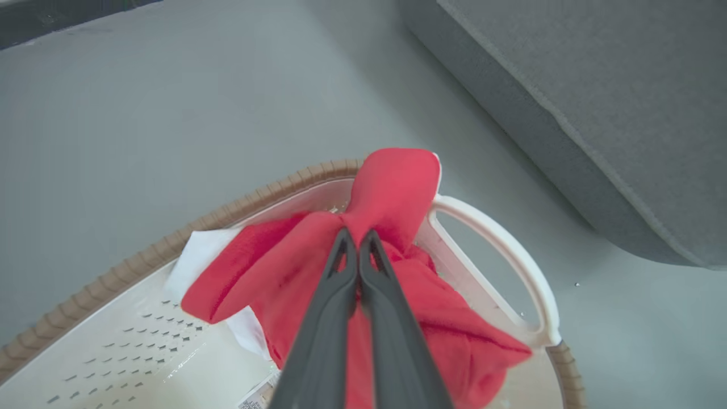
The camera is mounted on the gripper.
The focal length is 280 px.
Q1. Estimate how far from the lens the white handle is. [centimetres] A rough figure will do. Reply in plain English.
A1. Measured from the camera, the white handle is 14 cm away.

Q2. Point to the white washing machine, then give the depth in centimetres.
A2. There isn't a white washing machine in this view.

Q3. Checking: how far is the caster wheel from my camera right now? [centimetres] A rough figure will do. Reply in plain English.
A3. This photo doesn't show any caster wheel.

